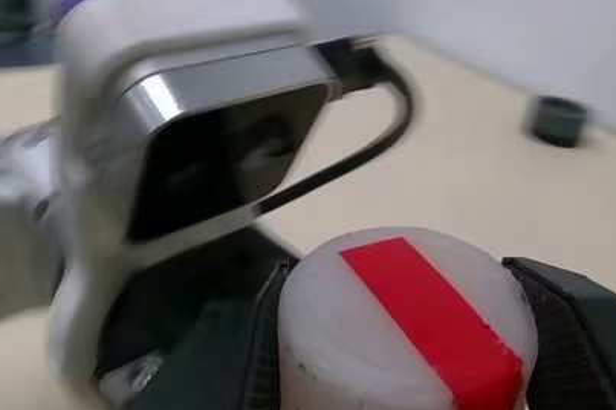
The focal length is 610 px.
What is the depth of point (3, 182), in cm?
18.1
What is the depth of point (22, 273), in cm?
18.9
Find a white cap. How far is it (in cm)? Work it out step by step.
Location: (408, 328)
Opposite edges: (282, 366), (532, 366)
Apparent size = 532 − 282 = 250 px
True size ≈ 3.3 cm
Distance = focal length × true size ÷ apparent size = 610 × 3.3 ÷ 250 = 8.1 cm
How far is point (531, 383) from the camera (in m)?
0.084
